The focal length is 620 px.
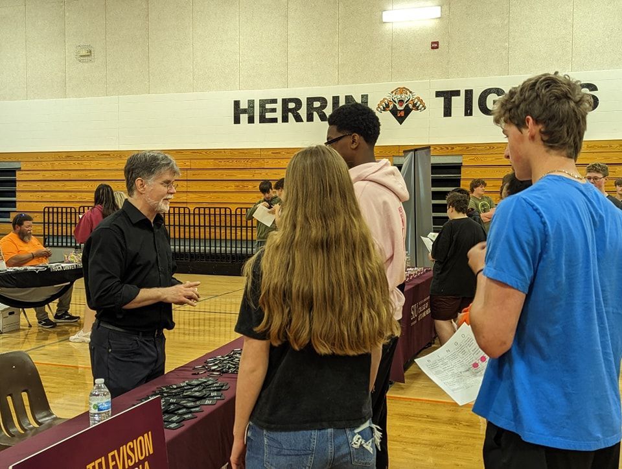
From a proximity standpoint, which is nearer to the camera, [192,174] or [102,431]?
[102,431]

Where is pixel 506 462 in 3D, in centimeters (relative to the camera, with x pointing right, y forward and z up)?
(43, 137, -51)

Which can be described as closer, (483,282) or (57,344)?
(483,282)

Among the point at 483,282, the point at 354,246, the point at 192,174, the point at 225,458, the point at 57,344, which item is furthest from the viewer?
the point at 192,174

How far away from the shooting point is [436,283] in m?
5.58

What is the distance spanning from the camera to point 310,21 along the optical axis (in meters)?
12.4

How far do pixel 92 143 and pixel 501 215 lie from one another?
45.0ft

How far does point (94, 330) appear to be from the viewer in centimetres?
280

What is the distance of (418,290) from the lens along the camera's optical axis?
5.90 meters

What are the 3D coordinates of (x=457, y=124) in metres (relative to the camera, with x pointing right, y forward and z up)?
(2.74, 11.52, 2.04)

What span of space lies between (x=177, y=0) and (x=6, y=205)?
6.48 meters

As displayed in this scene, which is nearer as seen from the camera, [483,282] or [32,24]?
[483,282]

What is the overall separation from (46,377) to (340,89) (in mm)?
8403

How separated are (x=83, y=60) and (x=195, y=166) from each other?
139 inches

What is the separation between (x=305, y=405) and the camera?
159 centimetres

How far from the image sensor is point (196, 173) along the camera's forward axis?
1336cm

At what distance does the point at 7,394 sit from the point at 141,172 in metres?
1.16

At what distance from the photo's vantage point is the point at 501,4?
11266mm

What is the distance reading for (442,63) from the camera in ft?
38.1

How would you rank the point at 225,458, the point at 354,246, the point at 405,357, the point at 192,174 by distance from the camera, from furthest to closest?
the point at 192,174, the point at 405,357, the point at 225,458, the point at 354,246

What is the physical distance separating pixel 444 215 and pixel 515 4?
4067 mm

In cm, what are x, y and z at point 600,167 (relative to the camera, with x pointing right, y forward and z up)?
(257, 548, 59)

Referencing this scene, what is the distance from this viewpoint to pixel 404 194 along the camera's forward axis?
248 cm
